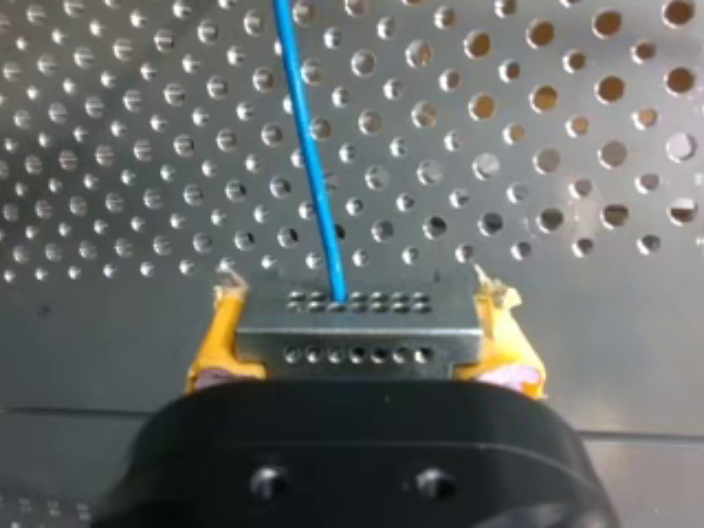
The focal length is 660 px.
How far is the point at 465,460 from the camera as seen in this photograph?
0.247 ft

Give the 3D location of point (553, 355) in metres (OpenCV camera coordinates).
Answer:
(0.072, 0.033, 0.235)

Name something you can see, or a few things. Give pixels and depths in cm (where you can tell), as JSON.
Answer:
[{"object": "thin blue cable", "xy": [317, 166]}, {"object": "small grey metal connector", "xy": [355, 339], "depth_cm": 11.5}]

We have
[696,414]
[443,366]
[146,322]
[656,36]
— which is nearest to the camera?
[443,366]

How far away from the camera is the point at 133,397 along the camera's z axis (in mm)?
309

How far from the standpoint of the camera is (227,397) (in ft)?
0.28

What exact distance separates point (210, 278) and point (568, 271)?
14.4 centimetres

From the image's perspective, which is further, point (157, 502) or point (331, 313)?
point (331, 313)

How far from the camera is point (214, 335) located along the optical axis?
0.12 metres

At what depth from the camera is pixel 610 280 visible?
22.2cm

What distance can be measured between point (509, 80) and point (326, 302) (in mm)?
131

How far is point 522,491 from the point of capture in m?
0.07

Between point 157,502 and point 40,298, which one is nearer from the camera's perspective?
point 157,502

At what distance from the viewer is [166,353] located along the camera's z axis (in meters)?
0.30

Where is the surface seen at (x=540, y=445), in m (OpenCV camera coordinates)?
(0.023, 0.022, 0.079)

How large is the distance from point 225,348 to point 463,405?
0.05 m

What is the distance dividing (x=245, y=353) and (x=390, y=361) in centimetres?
2.6

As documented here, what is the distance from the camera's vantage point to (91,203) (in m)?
0.29
